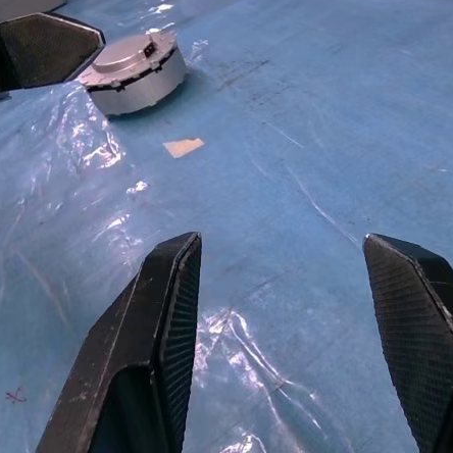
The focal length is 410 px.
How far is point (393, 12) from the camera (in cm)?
34.6
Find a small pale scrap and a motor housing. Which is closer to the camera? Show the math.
Small pale scrap: at (184, 148), depth ≈ 29.3 cm
Motor housing: at (132, 70), depth ≈ 32.8 cm
Depths: 29.3 < 32.8
Closer to the camera: small pale scrap
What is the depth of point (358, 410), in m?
0.144
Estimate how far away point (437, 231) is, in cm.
18.6
